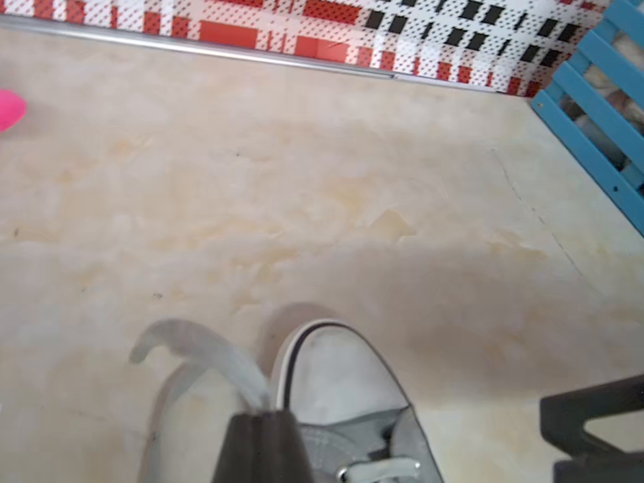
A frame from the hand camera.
The camera is separated from the surface at (634, 277) by 17.8 inches.
The surface at (162, 382) is at a depth of 9.9 inches.
In this image, the depth of the surface at (332, 301) is roughly 12.7 inches.
The nearer to the camera, of the surface at (631, 185) and the surface at (135, 341), is the surface at (135, 341).
